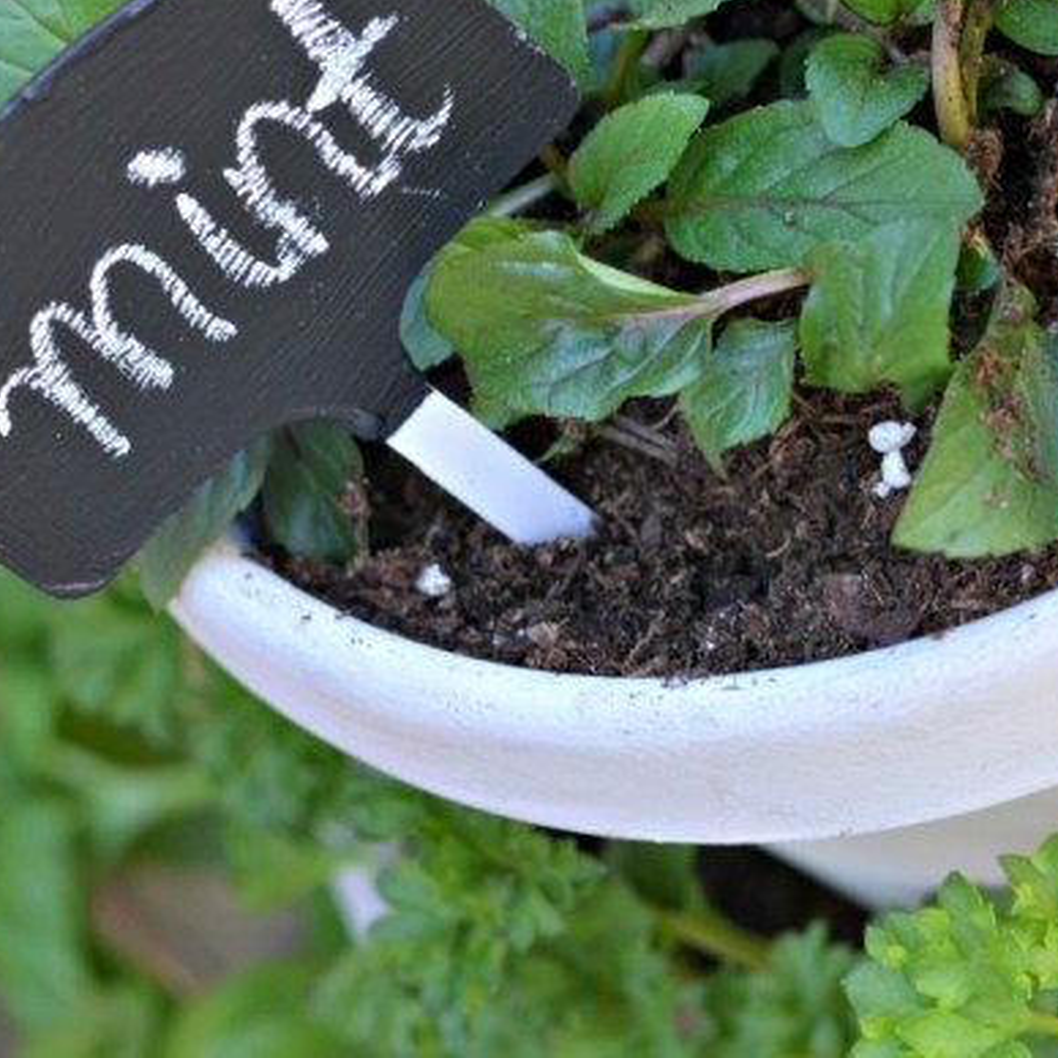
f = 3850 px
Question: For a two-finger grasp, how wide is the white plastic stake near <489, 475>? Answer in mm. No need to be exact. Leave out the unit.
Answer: 9

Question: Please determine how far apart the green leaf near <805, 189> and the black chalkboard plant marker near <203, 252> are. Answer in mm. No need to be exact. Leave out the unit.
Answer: 68

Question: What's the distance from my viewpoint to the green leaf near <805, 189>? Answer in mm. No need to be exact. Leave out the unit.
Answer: 438

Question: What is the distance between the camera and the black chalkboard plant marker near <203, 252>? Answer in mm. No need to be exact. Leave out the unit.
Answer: 426

